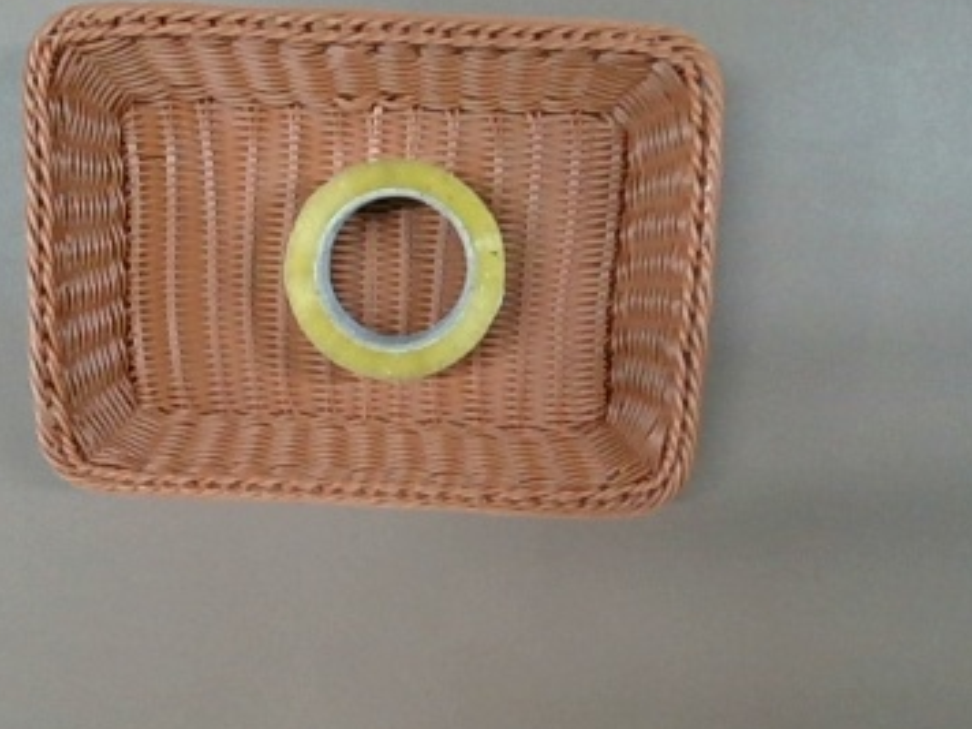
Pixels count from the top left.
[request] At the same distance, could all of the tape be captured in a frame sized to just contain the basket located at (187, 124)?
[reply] yes
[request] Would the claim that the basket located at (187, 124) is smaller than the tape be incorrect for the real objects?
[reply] yes
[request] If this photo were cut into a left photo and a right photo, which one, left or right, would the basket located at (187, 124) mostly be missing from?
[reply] right
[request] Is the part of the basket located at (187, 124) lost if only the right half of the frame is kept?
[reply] yes
